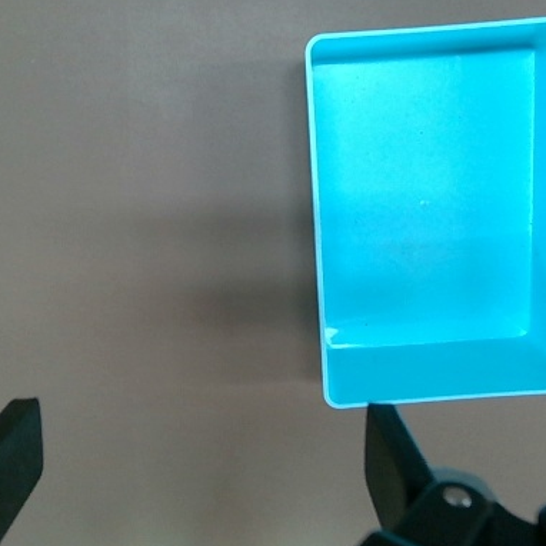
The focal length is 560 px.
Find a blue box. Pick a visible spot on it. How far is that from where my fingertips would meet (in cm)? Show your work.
Where the fingertips would meet: pixel (208, 416), depth ≈ 16.4 cm
Blue box: pixel (459, 135), depth ≈ 54.1 cm
Ahead = object depth - fingertip depth = 54.1 - 16.4 = 37.7 cm
Right of the fingertips ≈ 22.1 cm
Down from the fingertips ≈ -13.8 cm
Distance = sqrt(ahead^2 + right^2 + down^2) = sqrt(37.7^2 + 22.1^2 + (-13.8)^2) = 45.8 cm
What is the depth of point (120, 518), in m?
0.62
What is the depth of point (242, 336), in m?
0.58
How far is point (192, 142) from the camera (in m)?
0.55
